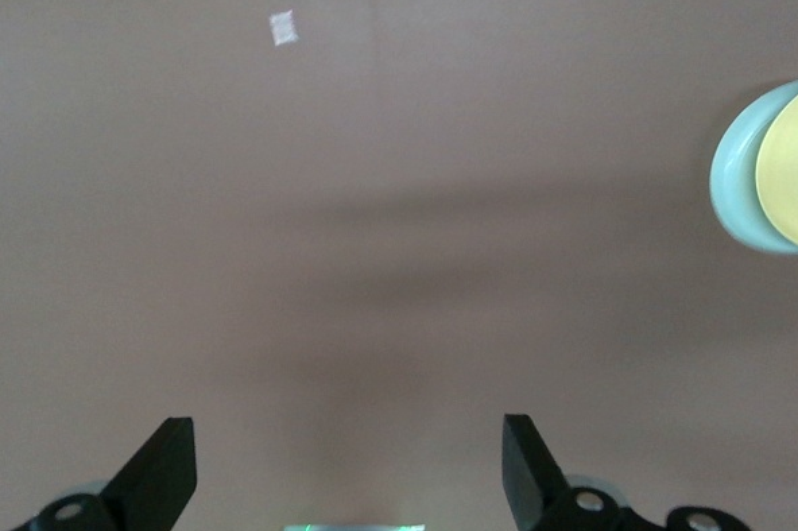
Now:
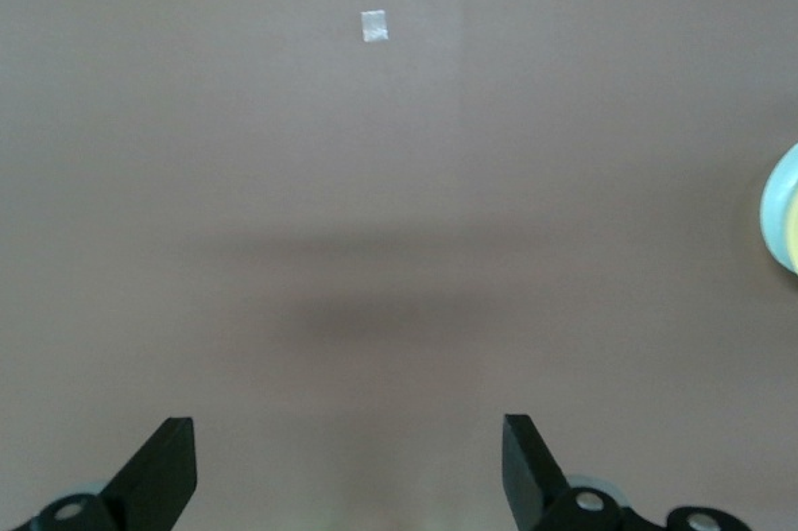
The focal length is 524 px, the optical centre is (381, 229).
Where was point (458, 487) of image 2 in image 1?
[425, 471]
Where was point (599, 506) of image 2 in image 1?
on the gripper
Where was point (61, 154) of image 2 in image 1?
[16, 179]
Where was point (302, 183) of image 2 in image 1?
[237, 190]
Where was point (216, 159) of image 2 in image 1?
[154, 173]
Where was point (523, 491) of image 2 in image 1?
on the gripper
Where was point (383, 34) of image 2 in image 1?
[295, 35]
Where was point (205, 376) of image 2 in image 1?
[174, 376]
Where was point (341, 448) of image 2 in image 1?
[308, 438]
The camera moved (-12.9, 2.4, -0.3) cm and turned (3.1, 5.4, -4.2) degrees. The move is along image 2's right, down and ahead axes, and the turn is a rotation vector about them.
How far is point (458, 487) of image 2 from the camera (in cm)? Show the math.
In image 1: (425, 471)
Lens distortion: small
With the camera's turn undone = (425, 471) rotated by (-3.1, -5.4, 4.2) degrees = (357, 507)
Disparity in x = 357 - 458 = -101 px
Pixels from centre = 357 - 381 = -24 px
Depth = (focal length * move right - pixels from centre * move ahead) / disparity = (524 * (-12.9) - (-24) * (-0.3)) / (-101) = (-6759.6 - 7.2) / (-101) = -6766.8 / (-101) = 67.0 cm
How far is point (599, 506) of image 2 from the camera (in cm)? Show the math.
In image 1: it moves with the camera, so can't triangulate
Depth ~ 10.1 cm
